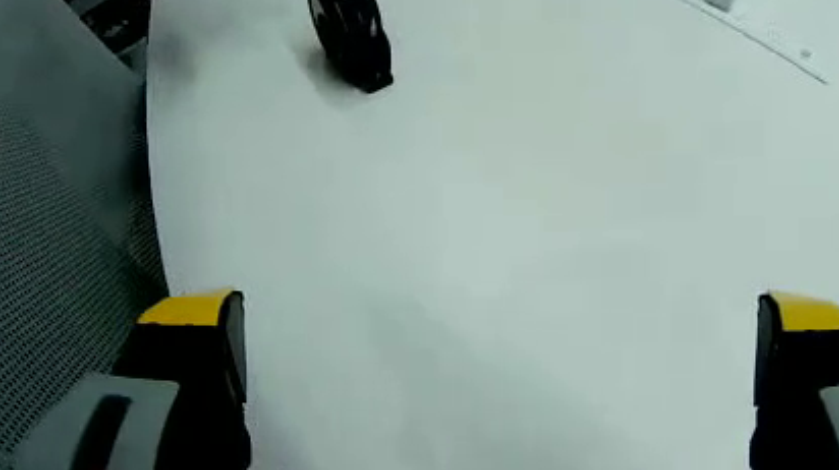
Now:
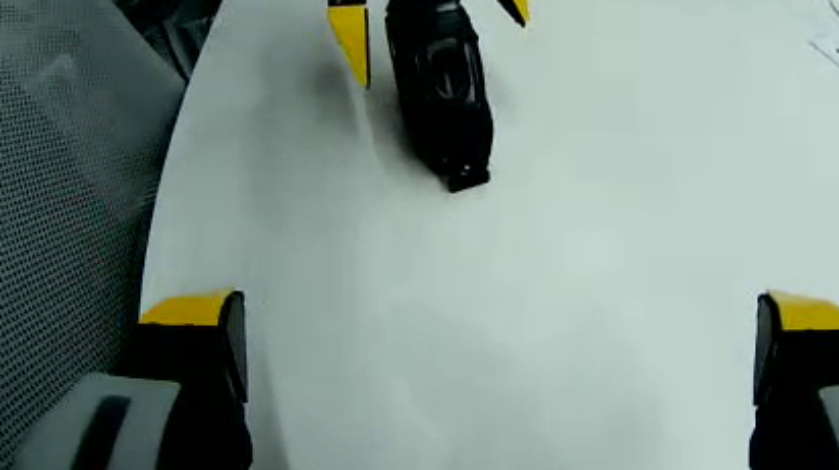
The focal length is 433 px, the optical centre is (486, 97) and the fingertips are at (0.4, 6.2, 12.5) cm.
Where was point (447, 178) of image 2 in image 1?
[364, 85]
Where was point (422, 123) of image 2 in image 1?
[345, 48]
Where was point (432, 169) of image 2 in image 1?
[354, 84]
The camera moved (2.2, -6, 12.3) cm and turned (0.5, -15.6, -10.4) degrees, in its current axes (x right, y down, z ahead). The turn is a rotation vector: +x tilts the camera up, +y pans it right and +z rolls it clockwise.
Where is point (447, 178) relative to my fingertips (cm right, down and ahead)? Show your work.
Match in image 1: (364, 85)
Lens distortion: small
Corrected for the turn = (364, 85) rotated by (-0.5, 15.6, 10.4) degrees = (488, 79)
Shift in y = 79 - 178 = -99 px
Pixels from centre = 79 - 97 = -18 px
Depth = (focal length * move down - pixels from centre * move ahead) / shift = (433 * (-6) - (-18) * 12.3) / (-99) = (-2598 - (-221.4)) / (-99) = -2376.6 / (-99) = 24.0 cm
Right of the camera = (x - centre x) * depth / focal length = (447 - 486) * 24.0 / 433 = -2.2 cm
Down from the camera = (y - centre y) * depth / focal length = (178 - 97) * 24.0 / 433 = 4.5 cm
Offset = (right, down, depth) - fingertips = (-2.2, 4.5, 24.0) - (0.4, 6.2, 12.5) = (-2.6, -1.7, 11.5) cm
Is that point where the fingertips would close? no
